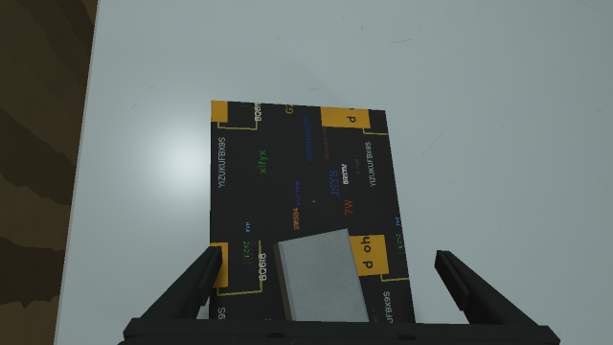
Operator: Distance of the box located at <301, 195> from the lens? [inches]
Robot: ~6.7 inches
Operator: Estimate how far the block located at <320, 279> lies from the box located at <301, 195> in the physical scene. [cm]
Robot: ~4.4 centimetres
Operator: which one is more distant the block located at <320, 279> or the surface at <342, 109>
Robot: The surface at <342, 109>
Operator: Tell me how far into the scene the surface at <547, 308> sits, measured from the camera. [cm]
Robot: ~21.1 centimetres
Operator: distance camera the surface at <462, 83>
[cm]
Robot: ~24.6 centimetres
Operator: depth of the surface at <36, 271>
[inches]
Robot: ~24.1 inches
